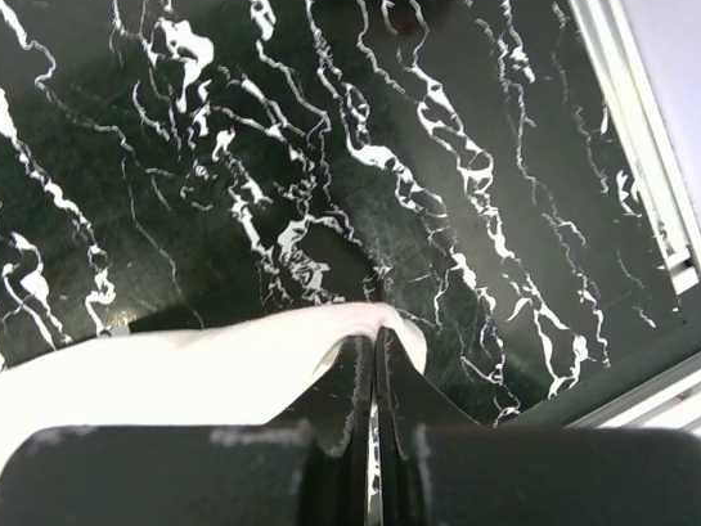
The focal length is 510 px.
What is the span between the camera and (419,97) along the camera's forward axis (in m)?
0.355

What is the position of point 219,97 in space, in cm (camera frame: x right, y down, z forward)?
(-8.7, -11.1, 34.3)

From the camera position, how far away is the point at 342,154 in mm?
355

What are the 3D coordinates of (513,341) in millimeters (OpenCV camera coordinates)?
(127, 61, 384)

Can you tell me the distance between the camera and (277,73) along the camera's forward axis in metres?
0.344

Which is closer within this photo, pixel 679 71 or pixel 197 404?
pixel 197 404

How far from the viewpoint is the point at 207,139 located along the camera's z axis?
13.60 inches

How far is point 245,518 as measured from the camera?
30 millimetres

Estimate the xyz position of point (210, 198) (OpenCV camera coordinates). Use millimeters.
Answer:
(-95, -44, 350)

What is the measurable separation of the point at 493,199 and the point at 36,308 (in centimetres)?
32.7

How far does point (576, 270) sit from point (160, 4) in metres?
0.349

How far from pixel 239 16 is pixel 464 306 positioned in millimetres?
255

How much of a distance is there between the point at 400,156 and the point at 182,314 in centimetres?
19.0

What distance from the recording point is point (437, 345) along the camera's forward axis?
0.378 metres

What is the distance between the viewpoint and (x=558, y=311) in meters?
0.385

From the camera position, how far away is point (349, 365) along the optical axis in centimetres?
11.0

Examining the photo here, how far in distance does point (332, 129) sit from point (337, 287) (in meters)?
0.111

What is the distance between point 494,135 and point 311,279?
169 mm

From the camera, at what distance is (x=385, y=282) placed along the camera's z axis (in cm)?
36.8

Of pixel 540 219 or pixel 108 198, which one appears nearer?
pixel 108 198

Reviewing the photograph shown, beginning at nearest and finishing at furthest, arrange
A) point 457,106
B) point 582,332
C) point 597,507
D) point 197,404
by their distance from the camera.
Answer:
point 597,507 → point 197,404 → point 457,106 → point 582,332

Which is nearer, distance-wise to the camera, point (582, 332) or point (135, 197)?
point (135, 197)

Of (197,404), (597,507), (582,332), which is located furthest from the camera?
(582,332)
